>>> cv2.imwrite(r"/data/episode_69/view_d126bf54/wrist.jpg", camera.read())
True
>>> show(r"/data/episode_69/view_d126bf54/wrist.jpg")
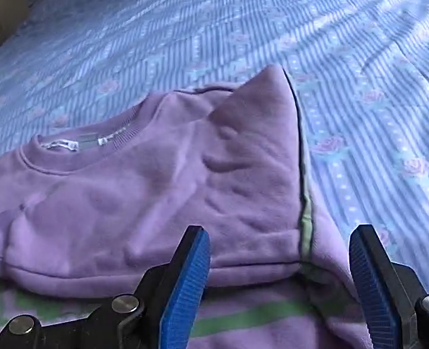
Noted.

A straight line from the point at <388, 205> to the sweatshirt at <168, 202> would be 13.2 cm long.
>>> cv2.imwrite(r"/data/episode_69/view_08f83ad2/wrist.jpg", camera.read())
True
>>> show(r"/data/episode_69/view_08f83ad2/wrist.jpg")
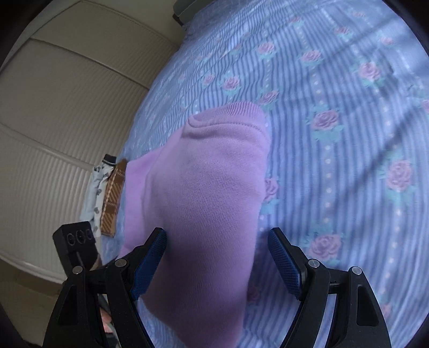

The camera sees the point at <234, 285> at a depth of 8.8 cm.
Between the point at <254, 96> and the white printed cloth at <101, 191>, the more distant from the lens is the white printed cloth at <101, 191>.
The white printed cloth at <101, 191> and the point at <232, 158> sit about 46.1 cm from each other.
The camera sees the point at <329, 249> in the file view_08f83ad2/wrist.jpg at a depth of 7.7 cm.
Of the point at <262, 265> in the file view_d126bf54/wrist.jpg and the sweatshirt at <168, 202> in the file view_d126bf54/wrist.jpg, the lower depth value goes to the point at <262, 265> in the file view_d126bf54/wrist.jpg.
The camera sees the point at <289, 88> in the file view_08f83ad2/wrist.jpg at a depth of 11.9 cm.
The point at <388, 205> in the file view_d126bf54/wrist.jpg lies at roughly 19.7 cm from the camera.
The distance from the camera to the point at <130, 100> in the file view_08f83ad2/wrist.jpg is 118.4 cm.
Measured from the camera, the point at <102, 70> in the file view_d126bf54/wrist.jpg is 45.4 cm away.
